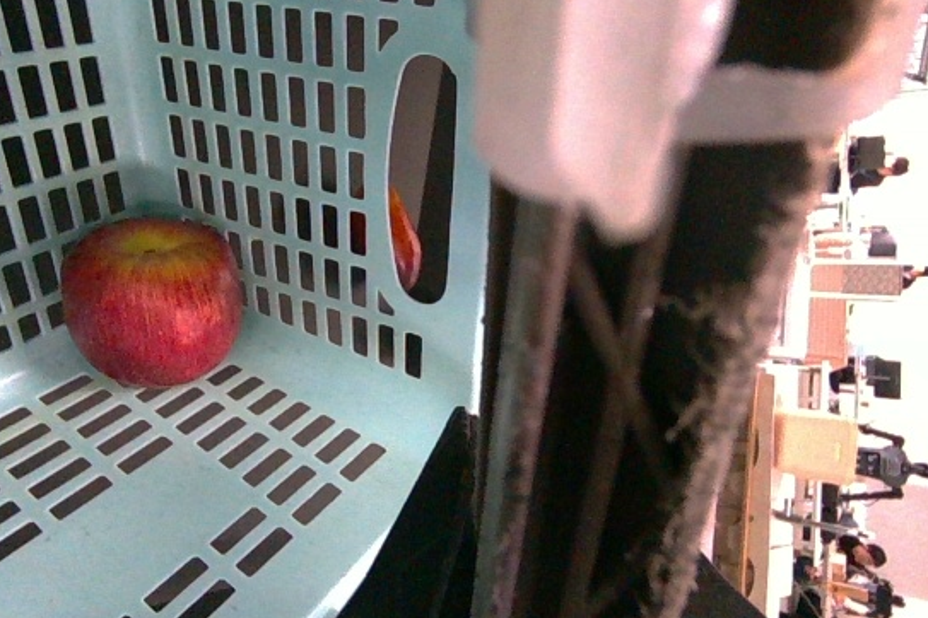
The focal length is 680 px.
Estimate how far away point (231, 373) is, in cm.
33.2
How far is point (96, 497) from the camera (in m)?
0.270
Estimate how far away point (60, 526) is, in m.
0.259
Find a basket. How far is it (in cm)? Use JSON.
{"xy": [231, 50], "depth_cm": 28.1}
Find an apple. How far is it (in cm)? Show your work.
Position in the image: (151, 285)
Edges: (64, 303), (241, 303)
Apparent size = 241 - 64 = 177 px
True size ≈ 7.4 cm
Depth = focal length × true size / apparent size = 680 × 7.4 / 177 = 28.4 cm
